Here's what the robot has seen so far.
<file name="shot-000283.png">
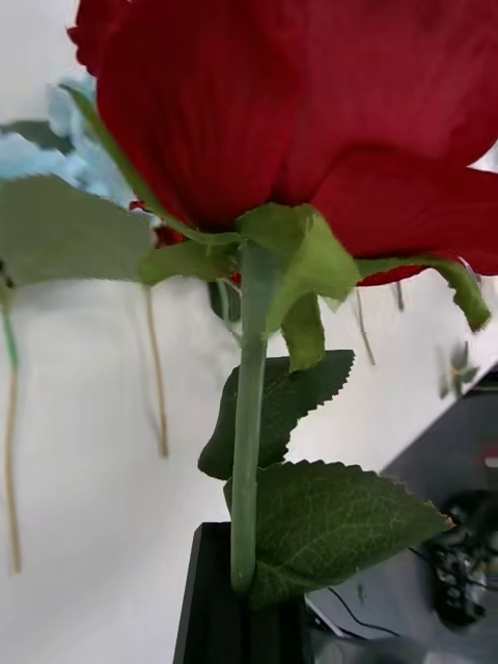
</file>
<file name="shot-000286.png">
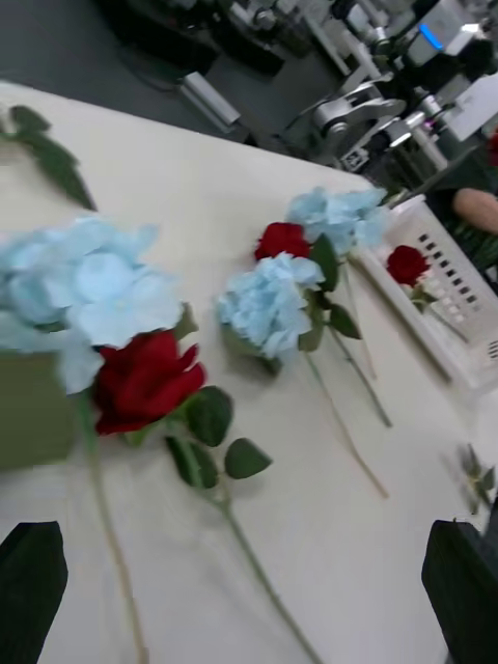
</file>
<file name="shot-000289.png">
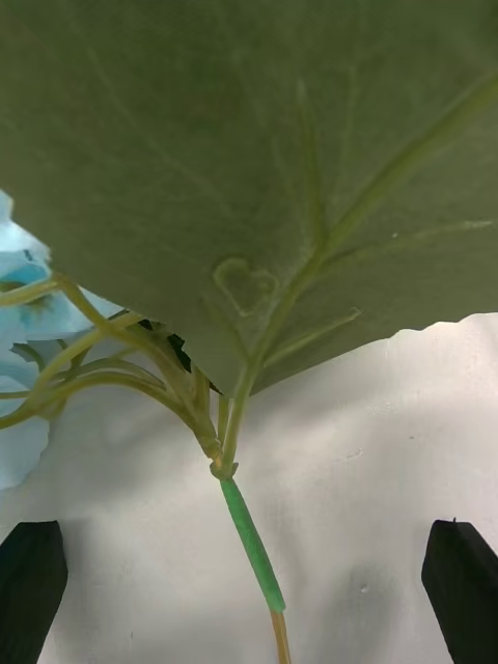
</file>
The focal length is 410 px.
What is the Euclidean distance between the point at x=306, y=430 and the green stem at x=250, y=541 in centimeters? 3.4 centimetres
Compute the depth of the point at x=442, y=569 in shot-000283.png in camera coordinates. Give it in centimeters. 206.5 centimetres
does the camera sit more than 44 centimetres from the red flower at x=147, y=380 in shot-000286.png no
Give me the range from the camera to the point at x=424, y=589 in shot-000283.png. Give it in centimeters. 209.1 centimetres
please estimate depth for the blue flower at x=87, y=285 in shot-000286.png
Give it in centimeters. 22.6 centimetres
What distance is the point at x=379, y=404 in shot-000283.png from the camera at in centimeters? 56.6 centimetres
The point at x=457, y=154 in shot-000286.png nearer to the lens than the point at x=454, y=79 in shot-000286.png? no
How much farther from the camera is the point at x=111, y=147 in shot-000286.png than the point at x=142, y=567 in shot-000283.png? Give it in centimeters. 13.7 centimetres
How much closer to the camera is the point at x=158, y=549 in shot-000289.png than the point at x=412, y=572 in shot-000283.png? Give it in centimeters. 191.8 centimetres
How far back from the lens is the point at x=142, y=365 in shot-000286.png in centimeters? 27.7 centimetres
